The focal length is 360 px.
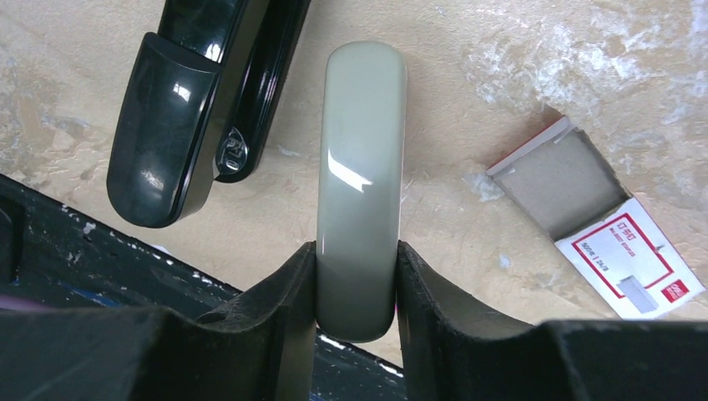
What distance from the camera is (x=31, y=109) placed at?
189 millimetres

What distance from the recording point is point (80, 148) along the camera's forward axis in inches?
7.75

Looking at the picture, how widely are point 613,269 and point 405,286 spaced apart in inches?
4.84

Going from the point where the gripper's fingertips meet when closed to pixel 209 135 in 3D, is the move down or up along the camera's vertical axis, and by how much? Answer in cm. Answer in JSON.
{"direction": "up", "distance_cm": 4.9}

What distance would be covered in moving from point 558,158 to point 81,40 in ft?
0.734

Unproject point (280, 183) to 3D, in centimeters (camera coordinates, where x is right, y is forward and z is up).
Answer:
(-4.2, 19.0, 1.2)

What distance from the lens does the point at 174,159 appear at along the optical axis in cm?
11.6

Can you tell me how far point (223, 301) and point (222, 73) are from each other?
0.170 m

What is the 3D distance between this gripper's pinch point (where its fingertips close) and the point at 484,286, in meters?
0.093

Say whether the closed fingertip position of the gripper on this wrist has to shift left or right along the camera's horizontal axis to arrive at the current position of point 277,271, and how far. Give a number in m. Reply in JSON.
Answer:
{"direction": "left", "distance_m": 0.023}

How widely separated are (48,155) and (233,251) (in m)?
0.115

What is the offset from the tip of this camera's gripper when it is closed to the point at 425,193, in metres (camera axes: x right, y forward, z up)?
(0.034, 0.033, 0.032)

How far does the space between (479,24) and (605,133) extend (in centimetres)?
7.3

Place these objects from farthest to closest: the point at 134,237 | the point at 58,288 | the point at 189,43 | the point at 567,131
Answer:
the point at 58,288
the point at 134,237
the point at 567,131
the point at 189,43

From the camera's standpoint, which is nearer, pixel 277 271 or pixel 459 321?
pixel 459 321

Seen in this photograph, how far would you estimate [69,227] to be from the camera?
22.4 centimetres

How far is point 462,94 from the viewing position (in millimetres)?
156

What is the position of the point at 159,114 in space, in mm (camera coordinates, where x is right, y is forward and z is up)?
(-62, 111, 28)

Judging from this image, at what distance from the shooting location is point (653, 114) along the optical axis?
15.0 cm

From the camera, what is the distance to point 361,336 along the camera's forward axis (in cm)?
12.4

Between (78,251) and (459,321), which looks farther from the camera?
(78,251)

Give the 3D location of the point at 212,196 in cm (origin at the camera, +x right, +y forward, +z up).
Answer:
(-8.2, 20.1, 0.5)

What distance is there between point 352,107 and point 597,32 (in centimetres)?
10.2

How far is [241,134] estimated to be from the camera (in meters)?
0.169

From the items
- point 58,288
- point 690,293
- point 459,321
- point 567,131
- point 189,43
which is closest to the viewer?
point 459,321

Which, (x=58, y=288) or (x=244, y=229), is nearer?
(x=244, y=229)

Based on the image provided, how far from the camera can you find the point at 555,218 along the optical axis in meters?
0.174
